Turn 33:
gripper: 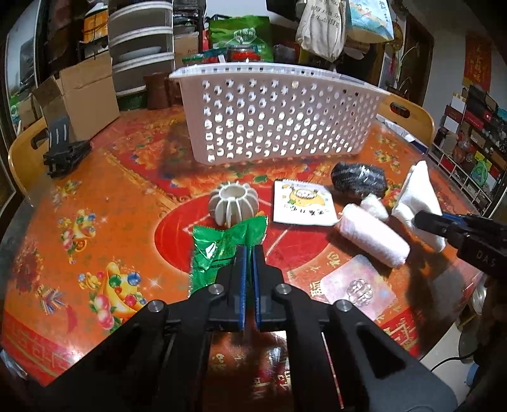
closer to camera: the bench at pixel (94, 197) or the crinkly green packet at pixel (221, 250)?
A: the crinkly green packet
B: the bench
A
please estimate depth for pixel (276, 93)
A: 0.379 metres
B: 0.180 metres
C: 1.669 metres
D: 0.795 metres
B
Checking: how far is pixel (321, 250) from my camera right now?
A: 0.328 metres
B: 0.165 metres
B
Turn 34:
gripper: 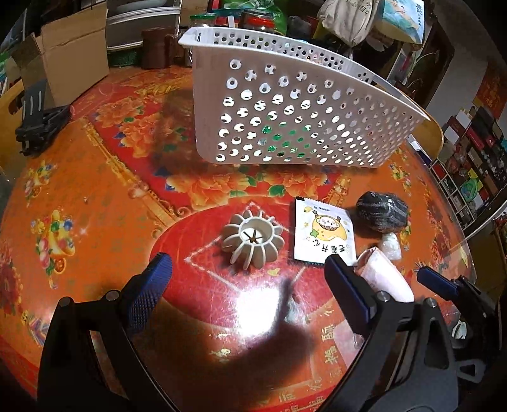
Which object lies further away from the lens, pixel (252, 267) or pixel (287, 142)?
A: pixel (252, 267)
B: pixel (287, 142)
B
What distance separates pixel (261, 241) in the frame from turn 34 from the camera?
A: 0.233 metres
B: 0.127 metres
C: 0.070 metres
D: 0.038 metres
B
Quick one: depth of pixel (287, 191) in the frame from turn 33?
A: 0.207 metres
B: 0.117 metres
A
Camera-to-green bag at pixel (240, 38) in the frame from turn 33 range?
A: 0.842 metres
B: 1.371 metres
A
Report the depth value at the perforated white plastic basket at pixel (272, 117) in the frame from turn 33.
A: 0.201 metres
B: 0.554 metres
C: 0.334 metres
A
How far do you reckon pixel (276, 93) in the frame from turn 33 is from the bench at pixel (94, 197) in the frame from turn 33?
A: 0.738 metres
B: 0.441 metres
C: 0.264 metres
C
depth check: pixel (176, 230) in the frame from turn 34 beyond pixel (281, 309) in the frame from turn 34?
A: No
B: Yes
B
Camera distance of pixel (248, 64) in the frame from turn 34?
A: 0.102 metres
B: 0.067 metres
A
